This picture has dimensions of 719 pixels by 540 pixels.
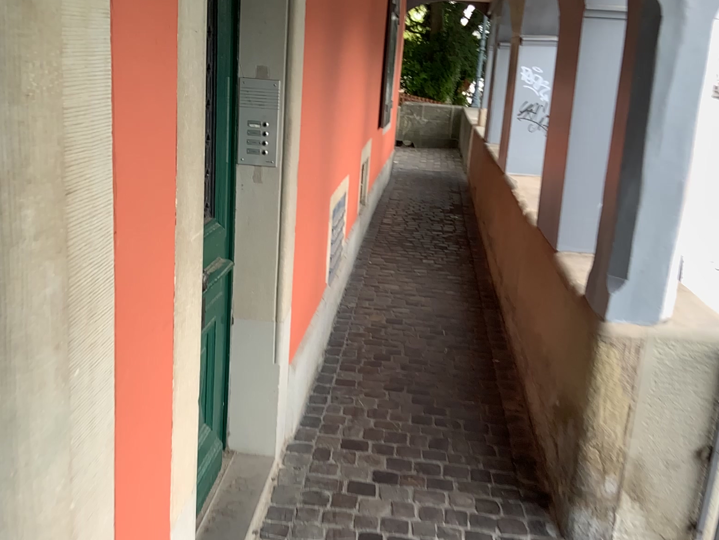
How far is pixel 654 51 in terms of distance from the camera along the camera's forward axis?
81.8 inches

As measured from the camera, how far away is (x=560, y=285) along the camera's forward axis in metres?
2.74

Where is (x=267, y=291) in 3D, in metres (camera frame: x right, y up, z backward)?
(-0.32, -0.08, -2.58)

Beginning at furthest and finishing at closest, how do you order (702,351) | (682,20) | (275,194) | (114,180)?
1. (275,194)
2. (702,351)
3. (682,20)
4. (114,180)

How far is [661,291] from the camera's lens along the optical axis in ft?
7.52

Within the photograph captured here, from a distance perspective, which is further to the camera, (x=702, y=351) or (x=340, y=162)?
(x=340, y=162)

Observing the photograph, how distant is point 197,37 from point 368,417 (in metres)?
2.08

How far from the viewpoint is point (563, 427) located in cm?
253

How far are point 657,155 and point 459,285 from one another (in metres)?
2.91

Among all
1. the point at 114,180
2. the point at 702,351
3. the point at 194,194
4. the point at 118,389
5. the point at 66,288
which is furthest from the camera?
the point at 702,351

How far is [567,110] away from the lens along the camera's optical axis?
2.95m

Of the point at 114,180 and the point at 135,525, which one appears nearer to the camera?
the point at 114,180

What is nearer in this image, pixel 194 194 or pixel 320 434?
pixel 194 194

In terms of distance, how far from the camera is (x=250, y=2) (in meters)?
2.28

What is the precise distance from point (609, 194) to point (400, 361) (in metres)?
1.71

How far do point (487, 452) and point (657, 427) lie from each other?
757 millimetres

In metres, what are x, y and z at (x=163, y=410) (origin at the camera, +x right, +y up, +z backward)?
(-0.35, -0.25, -1.31)

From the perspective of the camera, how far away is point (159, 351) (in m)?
1.25

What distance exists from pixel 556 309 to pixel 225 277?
1.23m

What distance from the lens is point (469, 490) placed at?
8.71ft

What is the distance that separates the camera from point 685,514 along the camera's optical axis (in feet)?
7.93

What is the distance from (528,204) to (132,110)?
3.31 meters

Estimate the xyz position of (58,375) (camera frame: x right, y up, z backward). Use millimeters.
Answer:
(-361, -127, -881)
